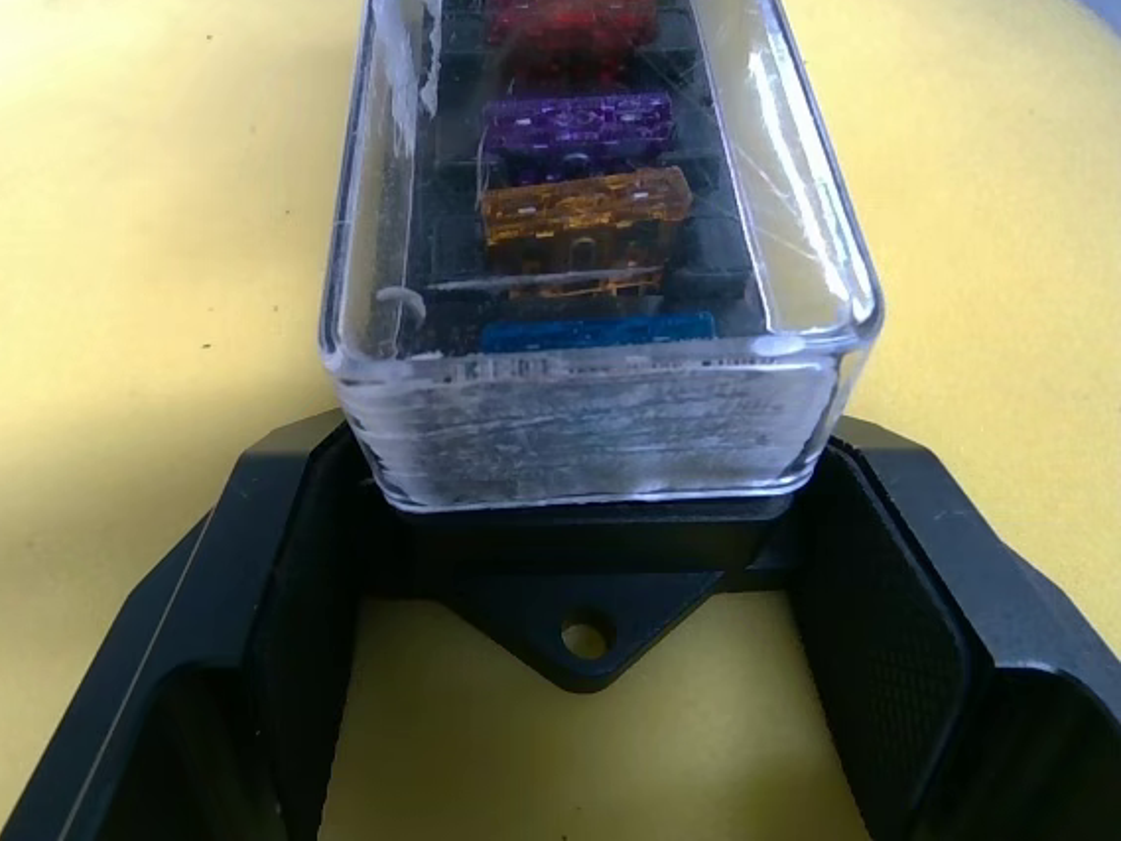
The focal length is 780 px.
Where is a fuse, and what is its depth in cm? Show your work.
Location: (554, 140)
Endpoints: (483, 143), (672, 132)
Size in pixels = sqrt((672 - 483)^2 + (143 - 132)^2) = 189 px
True size ≈ 2.1 cm
Depth = focal length * true size / size in pixels = 780 * 2.1 / 189 = 8.7 cm
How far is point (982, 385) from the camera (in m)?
0.10
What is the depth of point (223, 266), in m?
0.12
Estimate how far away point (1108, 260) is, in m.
0.11
